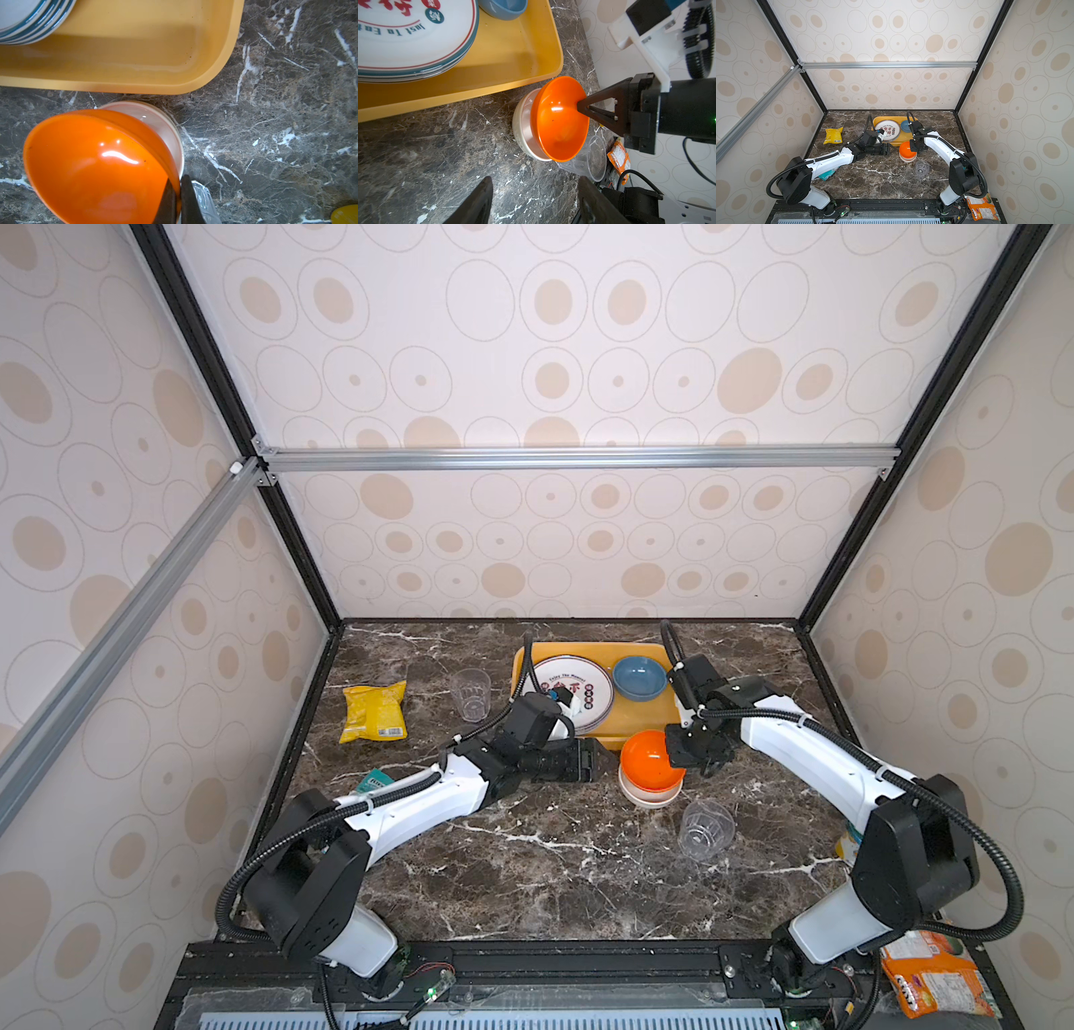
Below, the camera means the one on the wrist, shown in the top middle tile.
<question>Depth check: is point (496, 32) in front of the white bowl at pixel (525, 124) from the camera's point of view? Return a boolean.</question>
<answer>false</answer>
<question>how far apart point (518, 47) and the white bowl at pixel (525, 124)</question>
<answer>18 cm</answer>
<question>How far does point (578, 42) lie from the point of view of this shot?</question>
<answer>47 cm</answer>
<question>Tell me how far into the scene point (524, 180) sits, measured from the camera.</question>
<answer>24 cm</answer>
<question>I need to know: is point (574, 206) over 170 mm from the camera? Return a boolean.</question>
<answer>true</answer>
